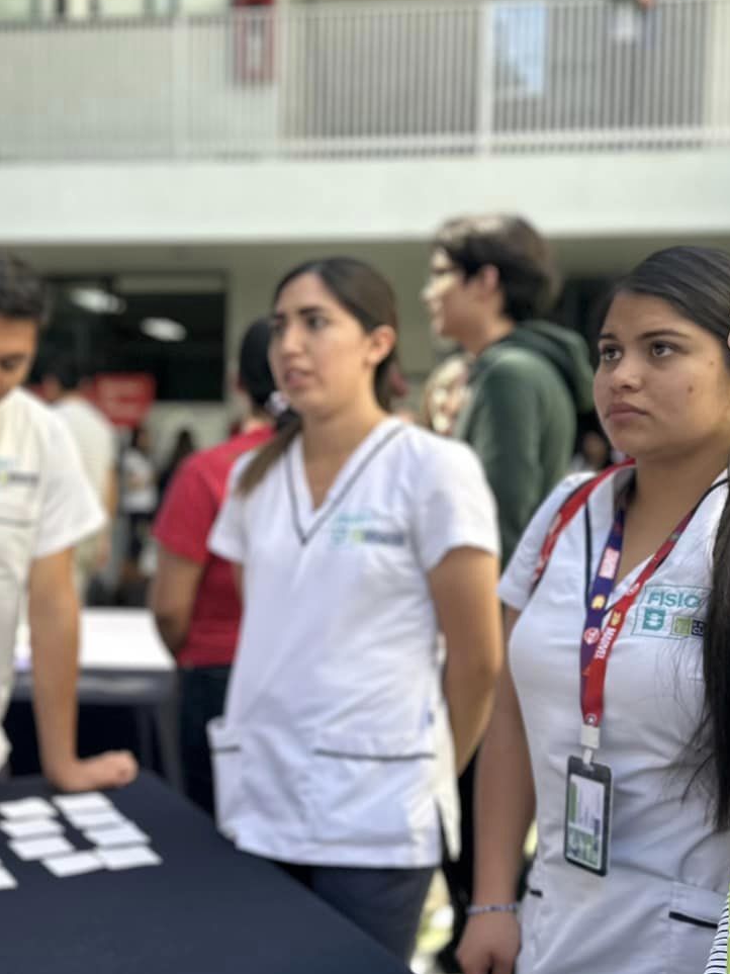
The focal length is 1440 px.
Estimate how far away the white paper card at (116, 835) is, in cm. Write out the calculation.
Endpoints: (84, 837), (142, 832)
Actual size ≈ 10.5 cm
Size in the image = sqrt((142 - 84)^2 + (837 - 832)^2) = 58 px
Distance from the camera = focal length * actual size / size in the image = 1440 * 10.5 / 58 = 260.7 cm
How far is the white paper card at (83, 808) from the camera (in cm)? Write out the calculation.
Endpoints: (53, 800), (120, 813)
Actual size ≈ 13.3 cm
Size in the image = sqrt((120 - 53)^2 + (813 - 800)^2) = 68 px
Distance from the camera = focal length * actual size / size in the image = 1440 * 13.3 / 68 = 281.6 cm
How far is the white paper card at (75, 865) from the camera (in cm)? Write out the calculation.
Endpoints: (46, 869), (101, 860)
Actual size ≈ 9.2 cm
Size in the image = sqrt((101 - 46)^2 + (869 - 860)^2) = 56 px
Distance from the camera = focal length * actual size / size in the image = 1440 * 9.2 / 56 = 236.6 cm
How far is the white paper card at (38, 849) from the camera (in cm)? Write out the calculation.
Endpoints: (10, 850), (71, 842)
Actual size ≈ 10.6 cm
Size in the image = sqrt((71 - 10)^2 + (850 - 842)^2) = 62 px
Distance from the camera = focal length * actual size / size in the image = 1440 * 10.6 / 62 = 246.2 cm
